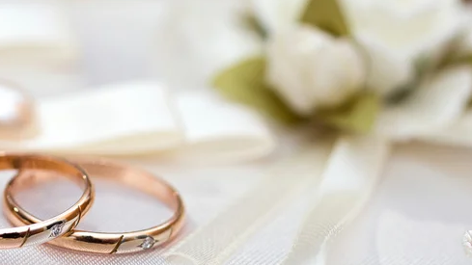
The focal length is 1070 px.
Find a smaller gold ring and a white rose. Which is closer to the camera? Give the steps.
Smaller gold ring: at (100, 237), depth ≈ 13.4 cm
White rose: at (313, 68), depth ≈ 16.2 cm
Compare the depths: 13.4 < 16.2
Closer: smaller gold ring
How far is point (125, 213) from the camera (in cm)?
14.6
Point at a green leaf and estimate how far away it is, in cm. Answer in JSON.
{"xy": [252, 89], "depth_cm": 17.5}
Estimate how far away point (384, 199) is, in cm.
15.7
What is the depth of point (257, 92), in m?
0.175
